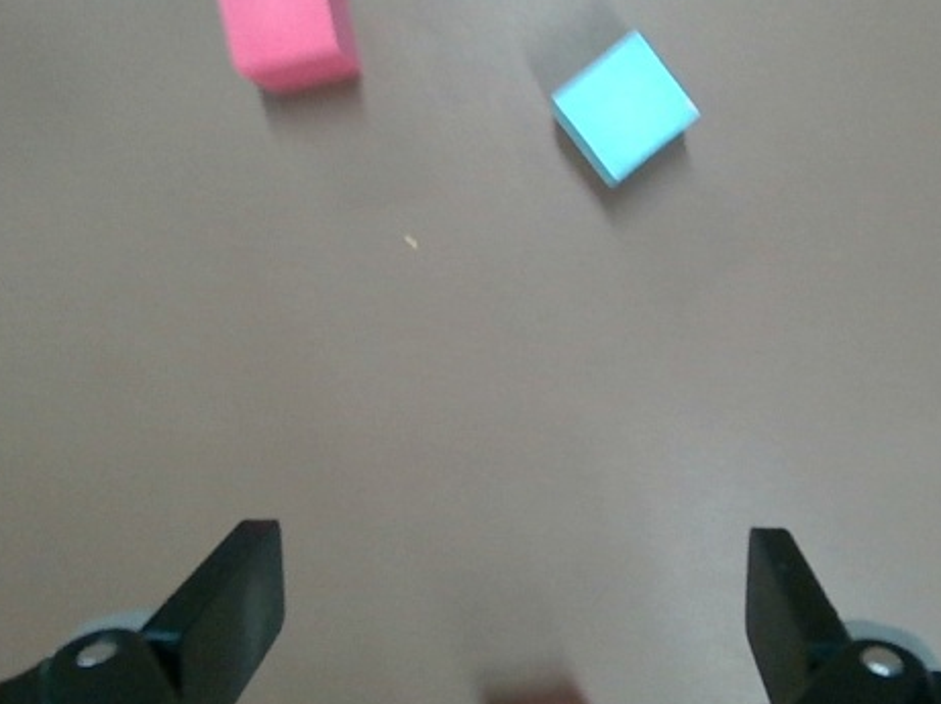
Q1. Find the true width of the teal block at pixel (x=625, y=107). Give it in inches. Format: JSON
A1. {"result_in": 2.6}

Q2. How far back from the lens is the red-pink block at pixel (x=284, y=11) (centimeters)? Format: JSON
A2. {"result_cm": 43.6}

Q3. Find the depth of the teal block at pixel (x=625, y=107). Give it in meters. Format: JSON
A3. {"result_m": 0.443}

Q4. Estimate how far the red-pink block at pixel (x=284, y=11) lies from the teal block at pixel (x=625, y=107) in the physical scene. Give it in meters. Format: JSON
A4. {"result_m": 0.196}

